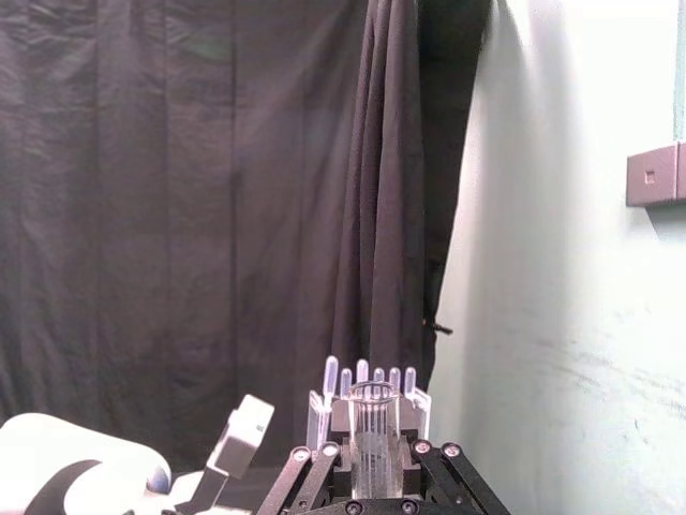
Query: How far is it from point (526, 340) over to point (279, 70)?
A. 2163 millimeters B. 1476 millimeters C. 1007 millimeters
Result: C. 1007 millimeters
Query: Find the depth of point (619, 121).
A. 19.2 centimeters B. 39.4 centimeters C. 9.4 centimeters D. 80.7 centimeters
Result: D. 80.7 centimeters
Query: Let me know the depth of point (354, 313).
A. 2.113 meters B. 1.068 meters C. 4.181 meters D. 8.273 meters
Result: B. 1.068 meters
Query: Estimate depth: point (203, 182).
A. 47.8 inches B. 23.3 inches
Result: A. 47.8 inches
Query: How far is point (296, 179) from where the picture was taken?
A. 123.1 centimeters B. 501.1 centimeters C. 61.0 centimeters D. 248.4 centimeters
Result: A. 123.1 centimeters
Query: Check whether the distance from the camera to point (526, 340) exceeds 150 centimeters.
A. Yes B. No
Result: B. No
